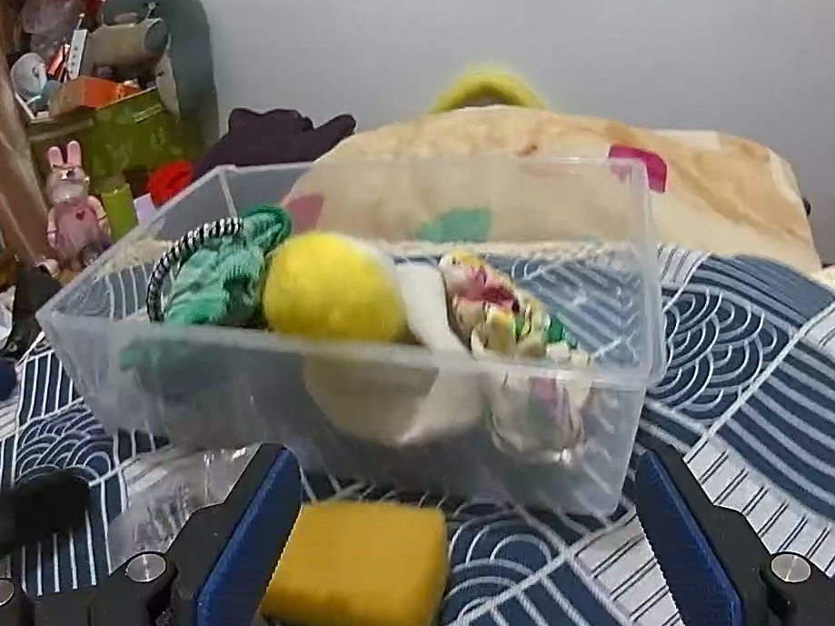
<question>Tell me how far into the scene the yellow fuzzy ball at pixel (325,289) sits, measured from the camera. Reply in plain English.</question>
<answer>The depth is 16.4cm.</answer>
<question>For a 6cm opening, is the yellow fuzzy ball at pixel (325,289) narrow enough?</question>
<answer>yes</answer>
